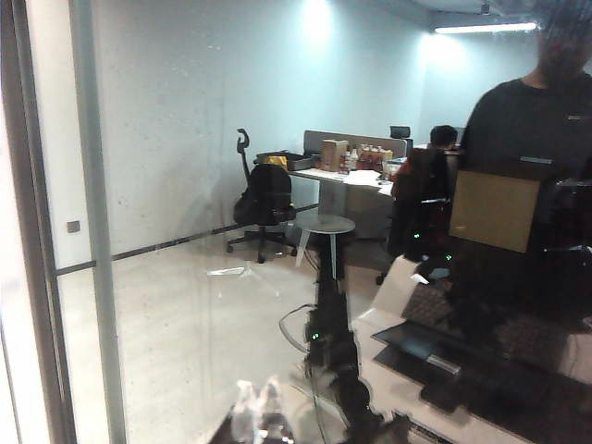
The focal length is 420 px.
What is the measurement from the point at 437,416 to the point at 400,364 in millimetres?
184

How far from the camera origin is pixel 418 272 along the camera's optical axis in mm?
1441

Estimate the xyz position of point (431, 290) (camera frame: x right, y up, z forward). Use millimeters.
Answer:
(421, -227, 1365)

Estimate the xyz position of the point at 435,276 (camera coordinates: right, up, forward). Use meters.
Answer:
(0.448, -0.185, 1.409)

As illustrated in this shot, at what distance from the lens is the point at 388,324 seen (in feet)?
4.313

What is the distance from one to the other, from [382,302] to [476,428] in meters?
0.521

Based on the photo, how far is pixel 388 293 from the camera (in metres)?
1.417

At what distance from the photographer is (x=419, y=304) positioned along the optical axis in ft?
4.384

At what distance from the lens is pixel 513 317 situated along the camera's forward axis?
1.216 m

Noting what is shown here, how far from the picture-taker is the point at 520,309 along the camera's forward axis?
1.231 m

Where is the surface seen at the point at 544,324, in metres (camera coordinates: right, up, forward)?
(0.680, -0.290, 1.182)

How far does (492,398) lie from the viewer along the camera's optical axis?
1009 mm

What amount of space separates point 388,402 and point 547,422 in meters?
0.355

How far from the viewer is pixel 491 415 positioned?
3.173 feet

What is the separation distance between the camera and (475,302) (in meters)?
1.285
